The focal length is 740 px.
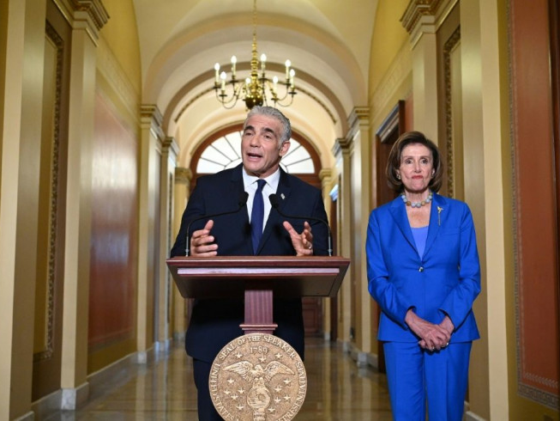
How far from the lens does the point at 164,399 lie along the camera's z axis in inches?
272

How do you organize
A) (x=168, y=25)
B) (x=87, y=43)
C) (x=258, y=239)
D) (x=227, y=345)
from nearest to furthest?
1. (x=227, y=345)
2. (x=258, y=239)
3. (x=87, y=43)
4. (x=168, y=25)

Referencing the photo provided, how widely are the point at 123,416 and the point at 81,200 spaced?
6.40 ft

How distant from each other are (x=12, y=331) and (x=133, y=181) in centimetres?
572

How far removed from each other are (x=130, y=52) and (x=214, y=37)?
1889mm

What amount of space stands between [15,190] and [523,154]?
10.5 ft

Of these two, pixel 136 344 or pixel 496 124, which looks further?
pixel 136 344

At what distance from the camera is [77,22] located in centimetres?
682

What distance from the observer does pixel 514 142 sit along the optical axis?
453cm

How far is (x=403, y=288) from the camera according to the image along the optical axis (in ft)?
8.75

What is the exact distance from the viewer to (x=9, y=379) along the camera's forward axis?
4718mm

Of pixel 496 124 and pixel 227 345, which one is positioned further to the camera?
pixel 496 124

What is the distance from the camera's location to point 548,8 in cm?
404

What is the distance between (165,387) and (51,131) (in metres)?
3.00

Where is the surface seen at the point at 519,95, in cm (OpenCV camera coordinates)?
(144, -69, 447)

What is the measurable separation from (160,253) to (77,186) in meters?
6.65

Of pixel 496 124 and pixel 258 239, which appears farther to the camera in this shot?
pixel 496 124

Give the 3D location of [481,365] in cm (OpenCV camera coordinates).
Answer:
(135, 103, 496)

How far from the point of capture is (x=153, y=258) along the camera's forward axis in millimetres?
11713

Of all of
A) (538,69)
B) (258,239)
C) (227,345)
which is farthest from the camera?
(538,69)

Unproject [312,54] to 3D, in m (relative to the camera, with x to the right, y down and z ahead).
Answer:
(0.52, -2.49, 11.88)

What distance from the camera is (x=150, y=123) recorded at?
11.0m

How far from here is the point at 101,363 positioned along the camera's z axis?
8.16m
